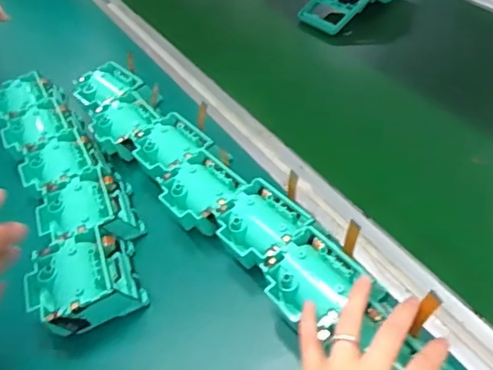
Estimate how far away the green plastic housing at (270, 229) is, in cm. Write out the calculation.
Endpoints: (229, 250), (286, 196)
Real span ≈ 7.0 cm
Apparent span = √((286 − 229)² + (250 − 196)²) = 79 px
Focal length ≈ 510 px
Distance = focal length × real span ÷ apparent span = 510 × 7.0 ÷ 79 = 45.2 cm
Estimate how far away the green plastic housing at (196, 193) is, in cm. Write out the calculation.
Endpoints: (222, 161), (177, 221)
Real span ≈ 7.1 cm
Apparent span = √((222 − 177)² + (221 − 161)²) = 75 px
Distance = focal length × real span ÷ apparent span = 510 × 7.1 ÷ 75 = 48.3 cm
